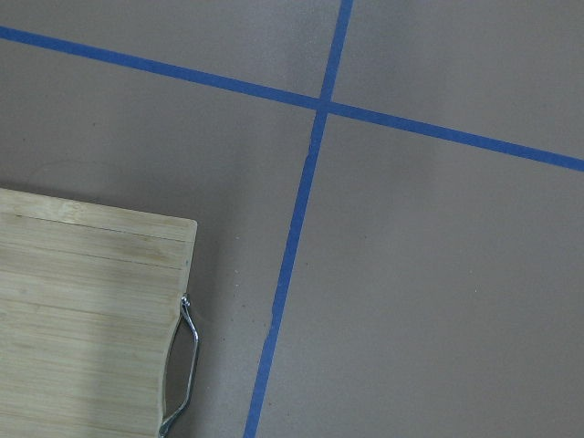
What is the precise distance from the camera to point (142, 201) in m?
0.359

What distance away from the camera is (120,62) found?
0.360 meters

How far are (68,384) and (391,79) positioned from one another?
1.210ft

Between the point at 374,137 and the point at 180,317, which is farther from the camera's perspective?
the point at 374,137

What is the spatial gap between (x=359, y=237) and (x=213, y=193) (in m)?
0.132

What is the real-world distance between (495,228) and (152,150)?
30.5 centimetres

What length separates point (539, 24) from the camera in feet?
1.227

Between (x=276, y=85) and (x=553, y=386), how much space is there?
36.0cm

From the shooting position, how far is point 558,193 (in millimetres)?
372

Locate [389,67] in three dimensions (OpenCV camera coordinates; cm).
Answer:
(8.5, -13.1, 36.8)

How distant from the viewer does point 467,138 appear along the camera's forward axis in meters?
0.370

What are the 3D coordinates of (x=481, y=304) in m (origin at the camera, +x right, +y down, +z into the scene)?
(0.166, 0.076, 0.369)

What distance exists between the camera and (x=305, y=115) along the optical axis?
36.5 centimetres

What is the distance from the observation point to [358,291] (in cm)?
36.5

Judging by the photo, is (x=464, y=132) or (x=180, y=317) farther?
(x=464, y=132)

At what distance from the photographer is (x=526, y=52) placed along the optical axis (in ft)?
1.224

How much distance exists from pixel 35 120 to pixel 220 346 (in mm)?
248

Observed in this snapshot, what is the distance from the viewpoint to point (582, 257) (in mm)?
373

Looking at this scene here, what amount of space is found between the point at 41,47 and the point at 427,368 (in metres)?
0.432

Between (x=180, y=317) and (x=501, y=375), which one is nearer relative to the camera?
(x=180, y=317)

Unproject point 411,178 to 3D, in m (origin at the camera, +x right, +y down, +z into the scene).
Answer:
(0.104, -0.034, 0.368)
